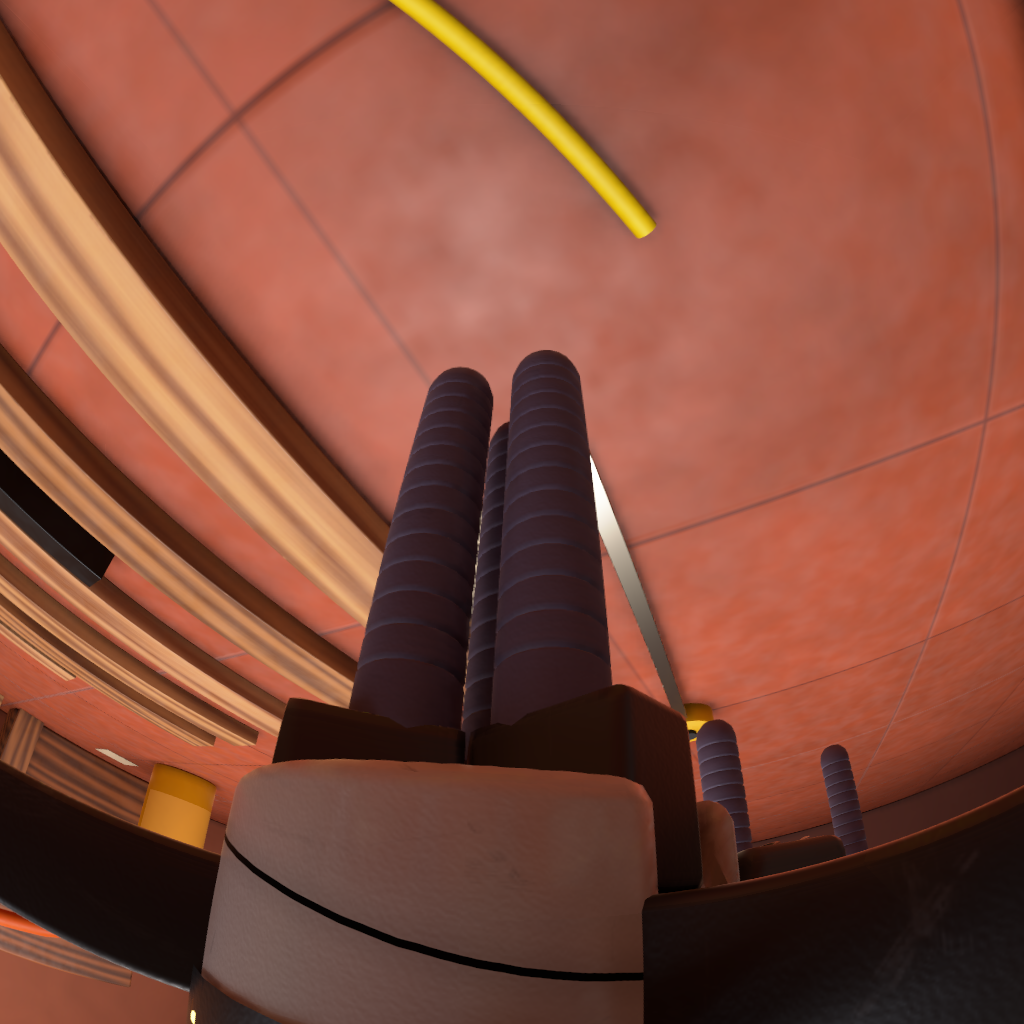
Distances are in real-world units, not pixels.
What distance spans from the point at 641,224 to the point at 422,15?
17.8 centimetres

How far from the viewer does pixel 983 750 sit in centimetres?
146.8

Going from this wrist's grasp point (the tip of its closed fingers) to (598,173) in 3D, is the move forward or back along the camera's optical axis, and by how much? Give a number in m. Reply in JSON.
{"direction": "forward", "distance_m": 0.113}

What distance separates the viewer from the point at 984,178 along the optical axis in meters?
0.21

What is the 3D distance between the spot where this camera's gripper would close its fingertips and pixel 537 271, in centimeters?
21.5

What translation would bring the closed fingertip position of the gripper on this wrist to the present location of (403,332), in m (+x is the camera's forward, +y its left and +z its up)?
(0.208, 0.076, 0.094)

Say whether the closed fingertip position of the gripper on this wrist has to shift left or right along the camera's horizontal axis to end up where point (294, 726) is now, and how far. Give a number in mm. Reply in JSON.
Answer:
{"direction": "left", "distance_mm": 27}

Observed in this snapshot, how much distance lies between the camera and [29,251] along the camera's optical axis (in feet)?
0.77

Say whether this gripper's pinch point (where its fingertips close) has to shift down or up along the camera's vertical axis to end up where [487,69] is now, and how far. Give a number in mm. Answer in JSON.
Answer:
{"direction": "up", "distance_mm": 206}

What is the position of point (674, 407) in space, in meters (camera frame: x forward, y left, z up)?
(0.383, -0.126, 0.081)

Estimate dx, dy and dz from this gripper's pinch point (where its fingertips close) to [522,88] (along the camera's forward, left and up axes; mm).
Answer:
(79, -6, 198)

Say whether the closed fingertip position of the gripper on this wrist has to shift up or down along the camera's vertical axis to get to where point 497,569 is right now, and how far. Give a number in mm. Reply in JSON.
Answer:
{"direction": "down", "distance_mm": 43}

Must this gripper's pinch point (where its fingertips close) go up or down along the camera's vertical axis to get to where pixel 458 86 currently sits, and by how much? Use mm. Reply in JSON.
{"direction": "up", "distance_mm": 211}

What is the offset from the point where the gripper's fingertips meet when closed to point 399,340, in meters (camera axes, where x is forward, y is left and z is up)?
(0.213, 0.079, 0.090)

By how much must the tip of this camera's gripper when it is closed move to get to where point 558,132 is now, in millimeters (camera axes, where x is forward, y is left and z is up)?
(97, -26, 179)

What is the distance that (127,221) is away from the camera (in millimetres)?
256

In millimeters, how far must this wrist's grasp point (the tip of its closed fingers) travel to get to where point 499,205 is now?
212

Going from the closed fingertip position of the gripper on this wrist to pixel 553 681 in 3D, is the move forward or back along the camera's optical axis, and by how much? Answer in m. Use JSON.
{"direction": "back", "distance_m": 0.075}
